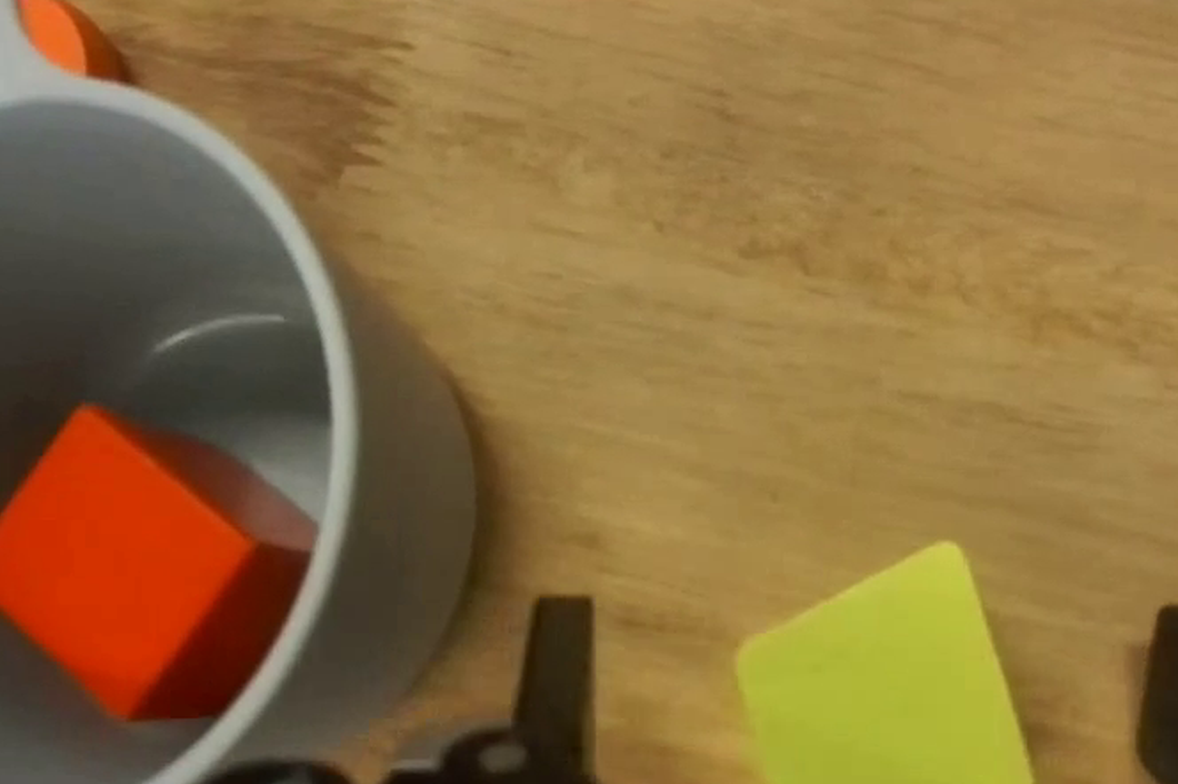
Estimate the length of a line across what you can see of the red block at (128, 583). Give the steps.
Actual span ≈ 2.9 cm
Endpoints: (58, 664), (212, 488)
Span in the image = √((212 − 58)² + (664 − 488)²) = 234 px
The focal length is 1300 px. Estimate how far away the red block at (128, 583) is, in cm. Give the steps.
Depth = focal length × actual span / span in the image = 1300 × 2.9 / 234 = 16.1 cm
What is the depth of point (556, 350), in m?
0.19
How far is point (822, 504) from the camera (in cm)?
18.0
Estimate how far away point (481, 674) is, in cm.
18.9
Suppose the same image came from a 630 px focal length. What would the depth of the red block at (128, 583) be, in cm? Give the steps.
Depth = focal length × actual span / span in the image = 630 × 2.9 / 234 = 7.8 cm
